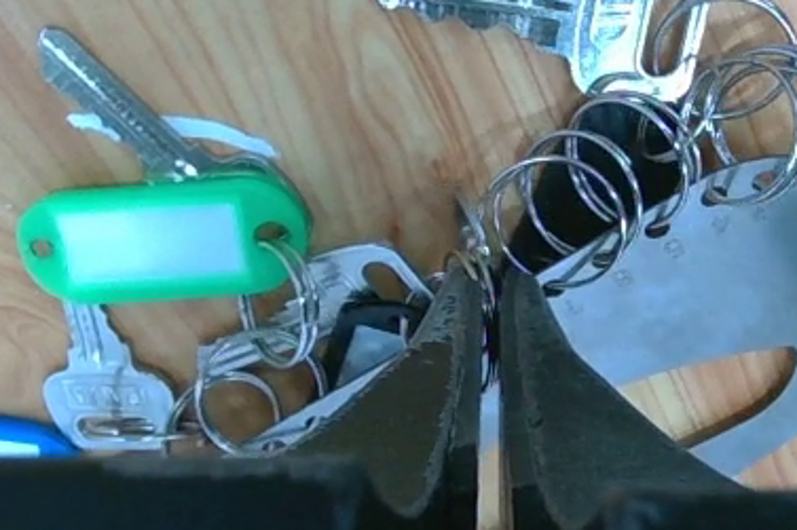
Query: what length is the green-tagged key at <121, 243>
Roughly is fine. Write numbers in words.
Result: five centimetres
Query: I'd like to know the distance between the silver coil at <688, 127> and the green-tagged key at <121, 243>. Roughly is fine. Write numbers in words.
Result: ten centimetres
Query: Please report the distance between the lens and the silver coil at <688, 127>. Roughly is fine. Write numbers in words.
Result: fifteen centimetres
